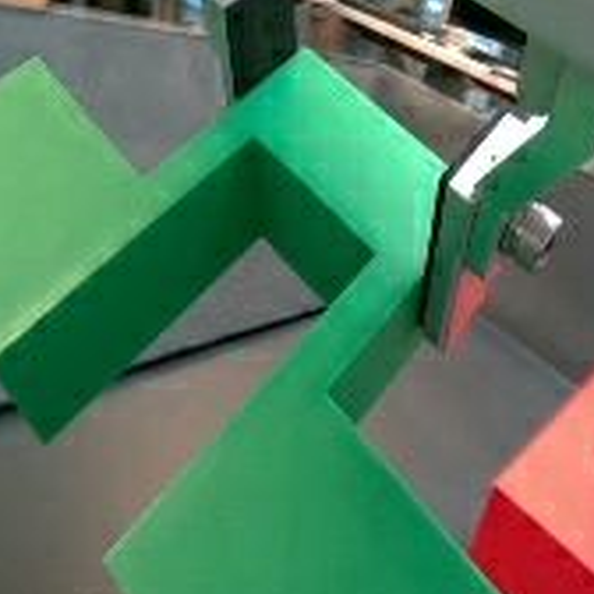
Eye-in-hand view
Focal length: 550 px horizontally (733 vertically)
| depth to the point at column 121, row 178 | 129 mm |
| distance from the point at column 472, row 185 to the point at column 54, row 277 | 85 mm |
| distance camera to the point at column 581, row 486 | 326 mm |
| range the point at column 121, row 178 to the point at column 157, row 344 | 282 mm |
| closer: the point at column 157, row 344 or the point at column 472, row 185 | the point at column 472, row 185 |
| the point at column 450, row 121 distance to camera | 649 mm |
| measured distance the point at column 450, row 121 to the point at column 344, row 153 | 561 mm |
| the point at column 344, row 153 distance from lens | 131 mm |
